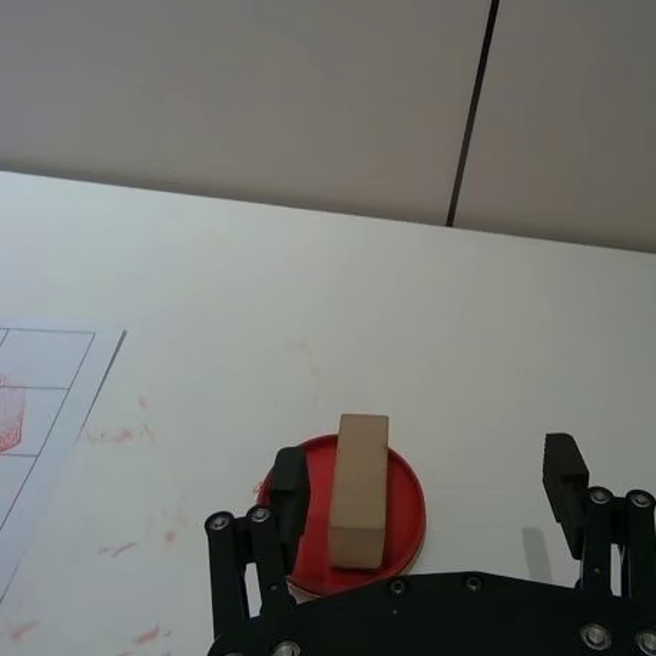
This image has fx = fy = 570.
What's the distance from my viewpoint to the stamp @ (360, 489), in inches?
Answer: Roughly 7.7 in from the viewpoint.
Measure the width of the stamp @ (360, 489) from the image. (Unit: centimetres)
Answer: The stamp @ (360, 489): about 1.9 cm.
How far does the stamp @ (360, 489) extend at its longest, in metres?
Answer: About 0.054 m, I think.
